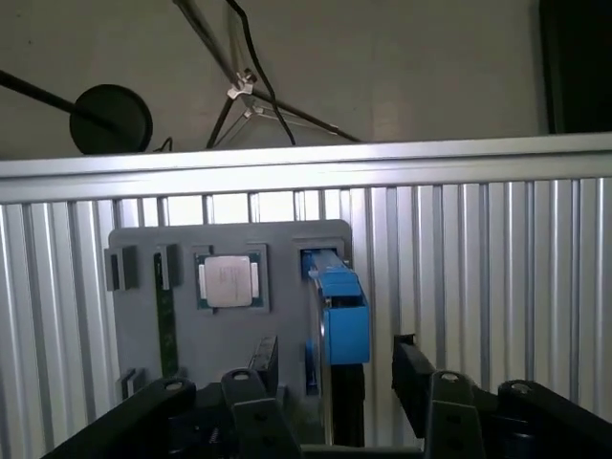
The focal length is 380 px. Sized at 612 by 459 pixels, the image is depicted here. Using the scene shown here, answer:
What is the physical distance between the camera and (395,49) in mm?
1134

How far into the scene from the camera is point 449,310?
1.086 feet

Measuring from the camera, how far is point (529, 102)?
1.135 meters

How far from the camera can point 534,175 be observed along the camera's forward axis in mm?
327

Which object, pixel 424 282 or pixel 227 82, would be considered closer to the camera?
pixel 424 282

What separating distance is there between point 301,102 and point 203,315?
93.9 cm

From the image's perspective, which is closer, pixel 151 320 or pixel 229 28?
pixel 151 320

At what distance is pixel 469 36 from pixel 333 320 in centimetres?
125.3

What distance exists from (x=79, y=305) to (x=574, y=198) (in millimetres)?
445

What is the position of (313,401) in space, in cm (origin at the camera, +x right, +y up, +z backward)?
(0.7, -14.5, -32.9)

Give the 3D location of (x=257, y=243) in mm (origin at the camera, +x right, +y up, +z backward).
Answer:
(-40, -7, -320)

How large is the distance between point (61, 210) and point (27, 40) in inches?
46.04

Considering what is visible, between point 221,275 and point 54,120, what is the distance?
115.9 centimetres

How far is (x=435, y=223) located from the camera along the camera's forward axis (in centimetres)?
32.9

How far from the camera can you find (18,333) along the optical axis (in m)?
0.332

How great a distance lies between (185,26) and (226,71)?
1.967 feet

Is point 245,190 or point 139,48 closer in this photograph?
point 245,190

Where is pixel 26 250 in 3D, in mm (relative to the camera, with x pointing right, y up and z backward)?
(-245, -13, -328)

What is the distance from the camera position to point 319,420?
0.329m

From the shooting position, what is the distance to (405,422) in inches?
13.19

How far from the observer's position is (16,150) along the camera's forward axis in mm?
1154
